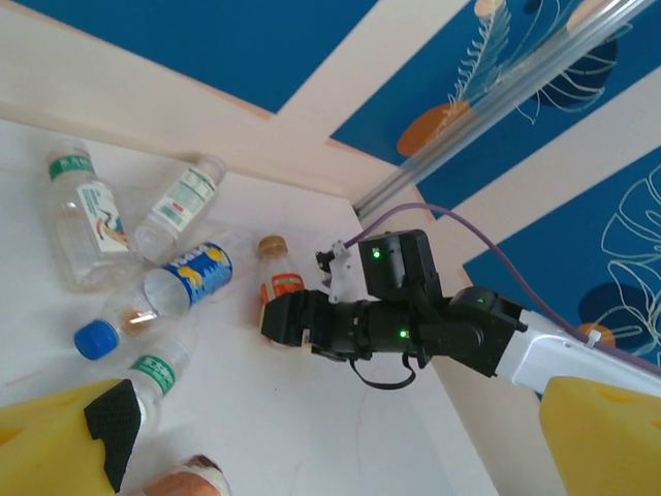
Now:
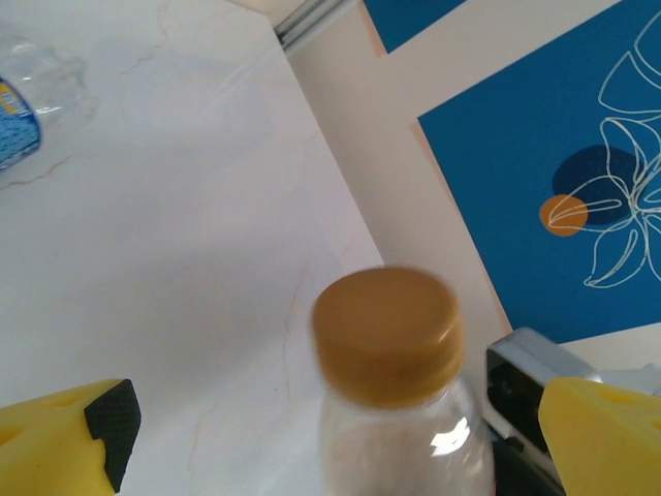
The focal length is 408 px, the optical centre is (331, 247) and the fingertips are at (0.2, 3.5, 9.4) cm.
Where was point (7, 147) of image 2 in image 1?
[219, 281]
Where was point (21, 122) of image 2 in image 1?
[226, 269]
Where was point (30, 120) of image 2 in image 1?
[230, 268]
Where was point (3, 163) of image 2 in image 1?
[216, 289]
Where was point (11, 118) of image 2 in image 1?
[223, 267]
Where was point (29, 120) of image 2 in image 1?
[229, 268]
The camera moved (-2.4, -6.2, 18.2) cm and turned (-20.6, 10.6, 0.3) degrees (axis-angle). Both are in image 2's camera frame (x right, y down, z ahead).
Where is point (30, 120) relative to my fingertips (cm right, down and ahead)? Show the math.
In image 1: (230, 268)
Lens distortion: small
With the camera's turn undone = (230, 268) rotated by (20.6, -10.6, -0.3) degrees = (137, 114)
Shift in x = 137 − 30 = 107 px
Pixels from centre = 137 − 331 = -194 px
Depth = (focal length × move right − pixels from centre × move ahead) ÷ shift = (408 × (-2.4) − (-194) × 18.2) ÷ 107 = (-979.2 − (-3530.8)) ÷ 107 = 2551.6 ÷ 107 = 23.8 cm
Right of the camera ≈ -17.8 cm
Down from the camera ≈ -7.5 cm
From the fingertips = (right, down, depth) − fingertips = (-17.8, -7.5, 23.8) − (0.2, 3.5, 9.4) = (-18.0, -11.0, 14.4) cm
If I closed now, would that point be between the fingertips? no
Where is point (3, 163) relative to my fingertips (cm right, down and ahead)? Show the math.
In image 1: (216, 289)
Lens distortion: small
With the camera's turn undone = (216, 289) rotated by (20.6, -10.6, -0.3) degrees = (123, 138)
Shift in x = 123 − 3 = 120 px
Pixels from centre = 123 − 331 = -208 px
Depth = (focal length × move right − pixels from centre × move ahead) ÷ shift = (408 × (-2.4) − (-208) × 18.2) ÷ 120 = (-979.2 − (-3785.6)) ÷ 120 = 2806.4 ÷ 120 = 23.4 cm
Right of the camera ≈ -19.1 cm
Down from the camera ≈ -4.9 cm
From the fingertips = (right, down, depth) − fingertips = (-19.1, -4.9, 23.4) − (0.2, 3.5, 9.4) = (-19.3, -8.4, 14.0) cm
If I closed now, would that point be between the fingertips? no
